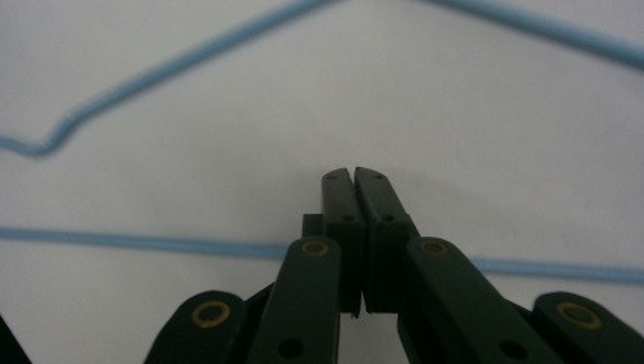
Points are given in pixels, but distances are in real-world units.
Judging from the image, how far is point [198, 103] from point [371, 291]? Roughly is fine. Reply in plain English.
Estimated: 0.10 meters.

Determine whether point [371, 291] or point [298, 182] is closer to the camera. Reply in plain English.
Point [371, 291], I think.

What distance is point [366, 264] from the camera at? Roughly is fine. Reply in plain English.
The depth is 0.08 meters.

